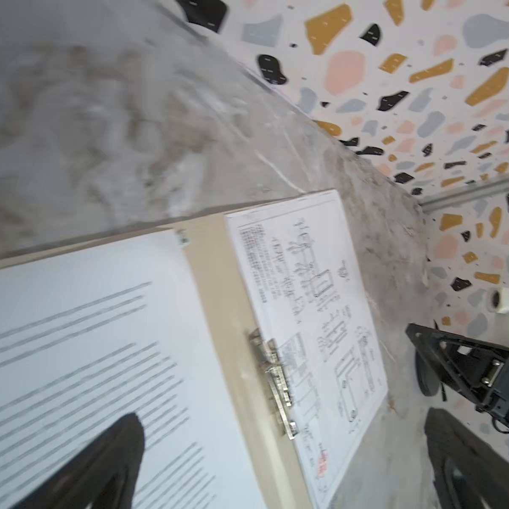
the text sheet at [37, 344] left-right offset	5.2 inches left
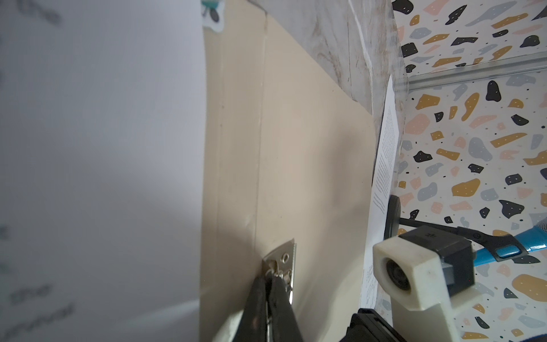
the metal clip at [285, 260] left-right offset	0.4 inches right
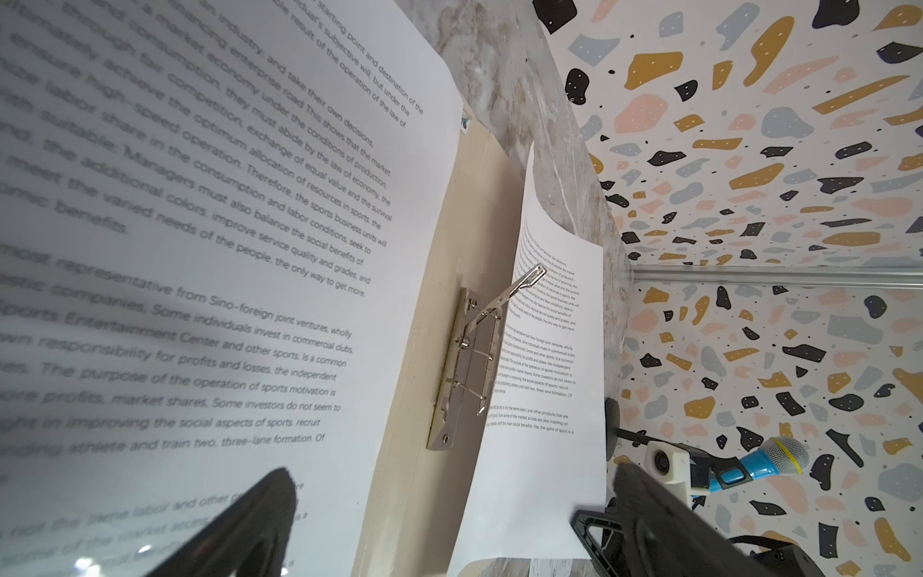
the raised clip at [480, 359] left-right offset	0.7 inches right
